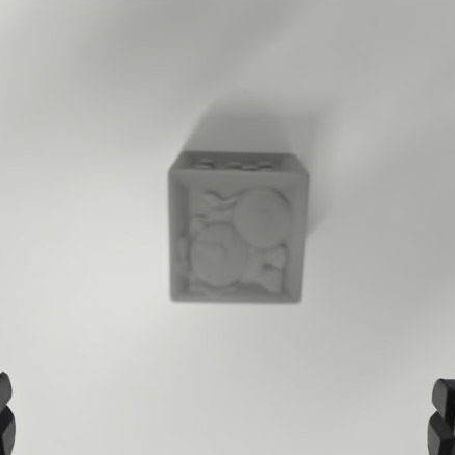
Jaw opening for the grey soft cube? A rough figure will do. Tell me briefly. 5 cm wide.
